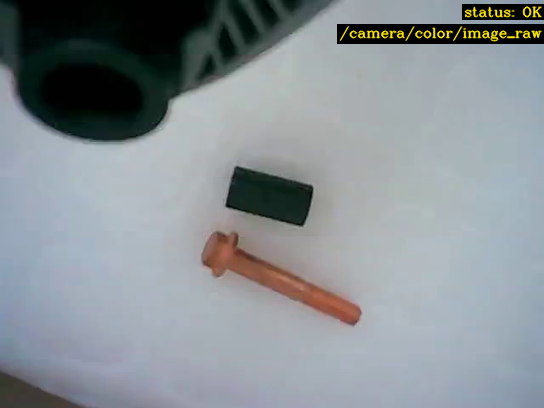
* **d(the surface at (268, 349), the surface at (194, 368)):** 6.2 cm
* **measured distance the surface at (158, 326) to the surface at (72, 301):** 7.4 cm
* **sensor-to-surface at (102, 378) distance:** 30.2 cm
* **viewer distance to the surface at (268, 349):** 31.8 cm
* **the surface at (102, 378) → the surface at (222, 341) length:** 9.6 cm
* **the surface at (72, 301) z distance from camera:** 31.8 cm
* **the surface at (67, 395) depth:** 29.6 cm
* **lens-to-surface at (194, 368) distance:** 30.9 cm
